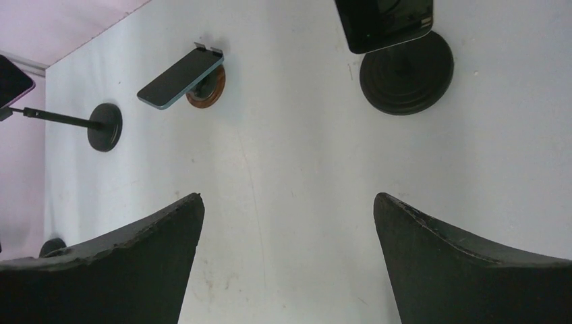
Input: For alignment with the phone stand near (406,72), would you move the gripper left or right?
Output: right
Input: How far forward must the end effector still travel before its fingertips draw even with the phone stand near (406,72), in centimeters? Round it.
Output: approximately 24 centimetres
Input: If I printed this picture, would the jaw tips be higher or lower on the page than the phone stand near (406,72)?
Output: lower
